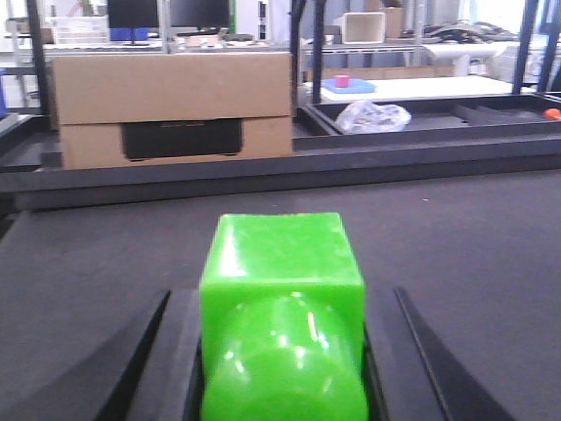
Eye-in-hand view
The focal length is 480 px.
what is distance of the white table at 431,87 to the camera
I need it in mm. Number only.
2377
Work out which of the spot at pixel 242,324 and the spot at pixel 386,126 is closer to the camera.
spot at pixel 242,324
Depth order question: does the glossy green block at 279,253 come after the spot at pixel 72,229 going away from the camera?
No
